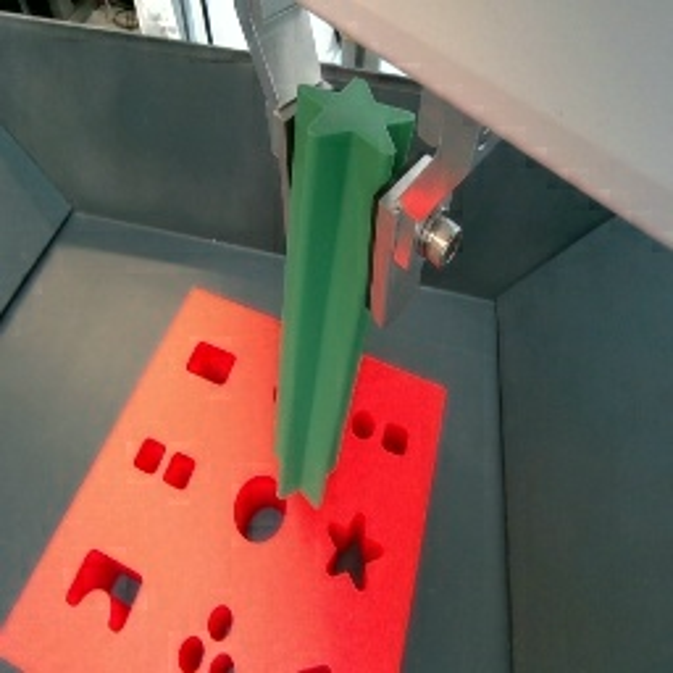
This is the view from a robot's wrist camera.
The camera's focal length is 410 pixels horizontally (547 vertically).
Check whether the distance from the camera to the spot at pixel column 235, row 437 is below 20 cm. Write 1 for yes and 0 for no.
0
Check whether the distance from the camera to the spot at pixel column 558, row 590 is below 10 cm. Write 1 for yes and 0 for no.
0
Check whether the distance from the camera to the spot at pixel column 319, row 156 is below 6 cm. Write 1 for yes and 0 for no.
0
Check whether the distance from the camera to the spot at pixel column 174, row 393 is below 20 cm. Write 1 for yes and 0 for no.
0
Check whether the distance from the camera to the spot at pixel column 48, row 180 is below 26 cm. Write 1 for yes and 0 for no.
0
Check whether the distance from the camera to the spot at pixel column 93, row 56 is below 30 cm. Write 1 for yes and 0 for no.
0
